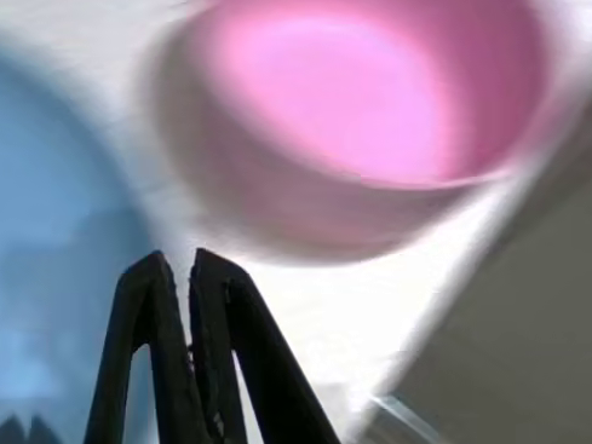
Please identify which of the spot at pixel (52, 55) and the spot at pixel (57, 356) is nearest the camera.

In the depth comparison of the spot at pixel (52, 55) and the spot at pixel (57, 356), the closer one is the spot at pixel (57, 356).

Please identify which of the spot at pixel (84, 203) and the pink bowl located at (365, 74) is nearest the camera.

In the depth comparison of the spot at pixel (84, 203) and the pink bowl located at (365, 74), the closer one is the spot at pixel (84, 203).

Please identify which of the spot at pixel (29, 85) and the spot at pixel (322, 58) is nearest the camera.

In the depth comparison of the spot at pixel (29, 85) and the spot at pixel (322, 58), the closer one is the spot at pixel (29, 85).

Work out how far the spot at pixel (160, 159) is from the camera's viewpoint. Give it in centimetres.

The z-distance from the camera to the spot at pixel (160, 159) is 27.4 cm.

distance camera the spot at pixel (524, 46)
Give it in centimetres.

In camera coordinates, the spot at pixel (524, 46) has a depth of 27.7 cm.

Determine the distance from the pink bowl located at (365, 74) to the spot at pixel (29, 85). Give it in centimetres.

The real-world distance between the pink bowl located at (365, 74) and the spot at pixel (29, 85) is approximately 12.2 cm.

If I drew a straight line from the spot at pixel (52, 55) to the spot at pixel (524, 46), how long would it be? Give it in centimetres.

The distance separating the spot at pixel (52, 55) and the spot at pixel (524, 46) is roughly 15.8 cm.

